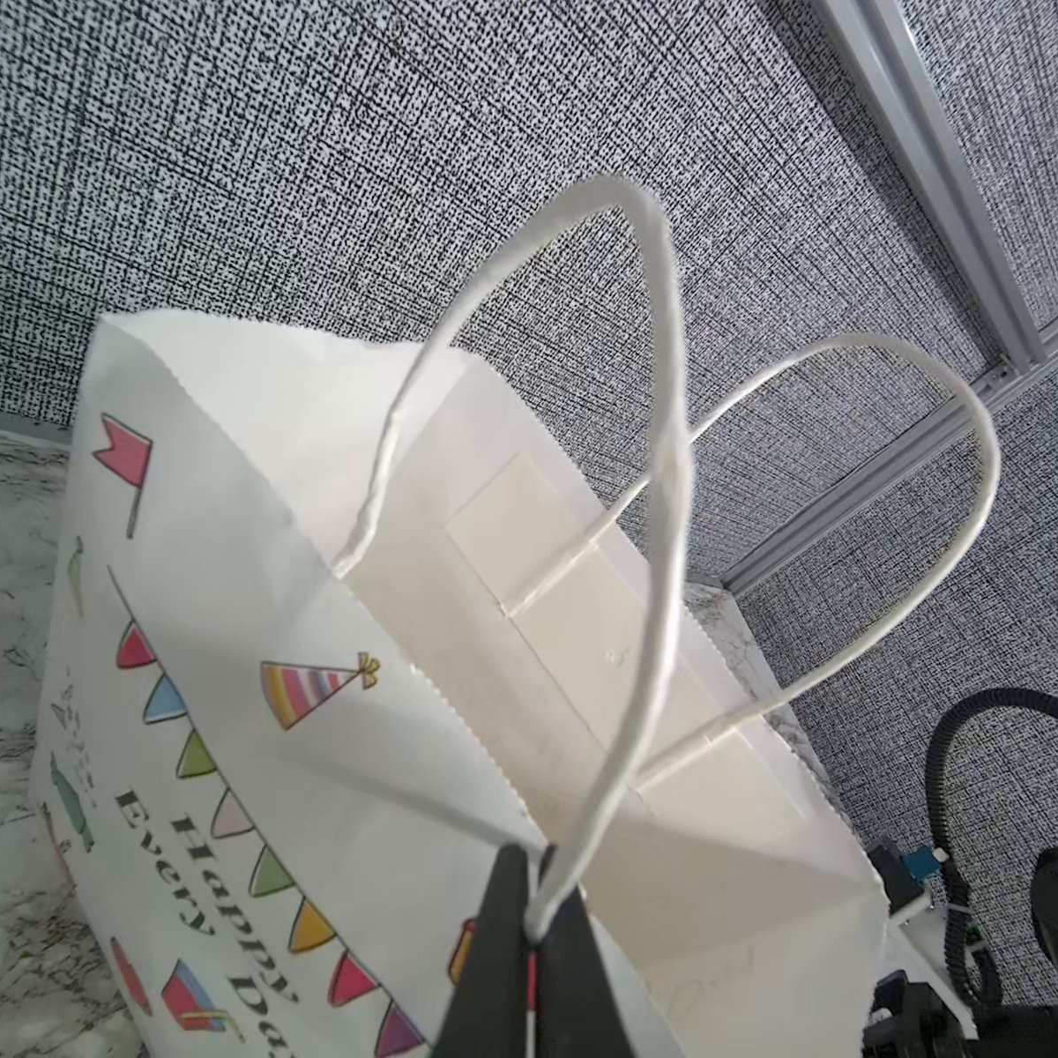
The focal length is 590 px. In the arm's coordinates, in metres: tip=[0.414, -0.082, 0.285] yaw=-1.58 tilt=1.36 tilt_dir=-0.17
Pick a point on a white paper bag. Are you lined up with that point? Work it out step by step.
White paper bag: at (304, 736)
Where the gripper would land if it went straight down: (340, 973)
Error right in the picture: about -0.026 m
Error up in the picture: about 0.031 m
Picture right, in the arm's axes = (cos(yaw), sin(yaw)) = (cos(-1.58), sin(-1.58)) = (-0.009, -1.000)
Picture up, in the arm's axes = (-sin(yaw), cos(yaw)) = (1.000, -0.009)
Move = error right * picture right + error up * picture up = -0.026 * (-0.009, -1.000) + 0.031 * (1.000, -0.009) = (0.031, 0.026) m
Target = tip + move = (0.414, -0.082) + (0.031, 0.026) = (0.445, -0.056) m
Length of the move = sqrt(0.031^2 + 0.026^2) = 0.040 m
Lined up (within 0.02 m)? 0.040 >= 0.02, so no
